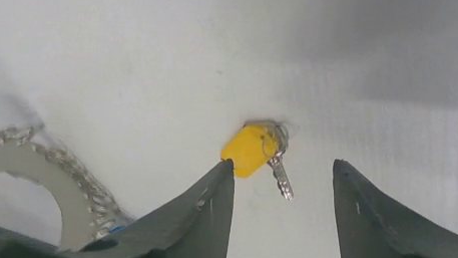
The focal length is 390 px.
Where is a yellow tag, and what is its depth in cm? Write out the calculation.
Pixel: (253, 147)
Opposite edges: (238, 132), (265, 163)
Apparent span = sqrt((265 - 238)^2 + (163 - 132)^2) = 41 px
Physical span: about 2.1 cm
Distance = focal length * physical span / apparent span = 390 * 2.1 / 41 = 20.0 cm
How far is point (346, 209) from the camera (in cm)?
12.2
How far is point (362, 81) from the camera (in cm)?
16.7
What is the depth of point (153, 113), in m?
0.241
